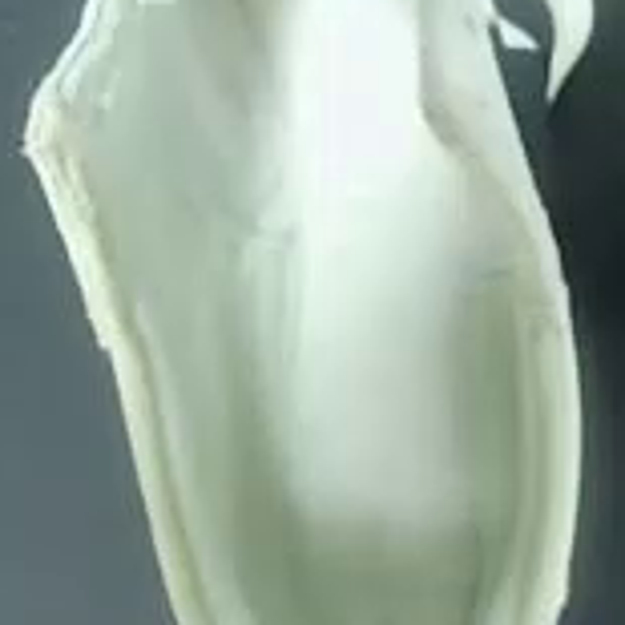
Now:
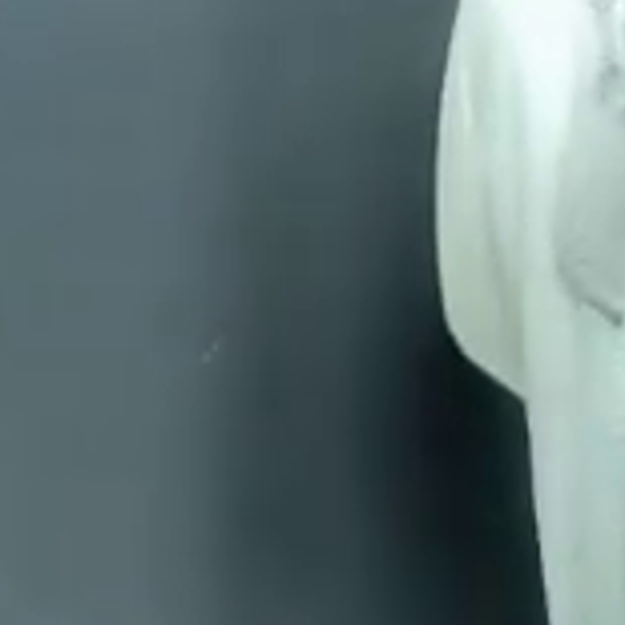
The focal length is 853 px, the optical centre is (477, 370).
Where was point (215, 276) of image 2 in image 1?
out of view
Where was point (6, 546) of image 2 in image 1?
out of view
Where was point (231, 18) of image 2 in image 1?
out of view
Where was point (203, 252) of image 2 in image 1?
out of view
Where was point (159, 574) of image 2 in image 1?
out of view
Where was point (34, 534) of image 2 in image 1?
out of view
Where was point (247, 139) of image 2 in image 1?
out of view
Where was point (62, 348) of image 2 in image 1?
out of view
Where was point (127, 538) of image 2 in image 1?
out of view
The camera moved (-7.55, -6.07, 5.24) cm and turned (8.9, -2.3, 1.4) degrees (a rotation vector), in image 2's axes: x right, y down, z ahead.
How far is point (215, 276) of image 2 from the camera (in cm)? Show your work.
In image 1: out of view, so can't triangulate
Estimated depth ≈ 17.8 cm
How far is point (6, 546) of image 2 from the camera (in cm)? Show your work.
In image 1: out of view, so can't triangulate
Estimated depth ≈ 17.4 cm
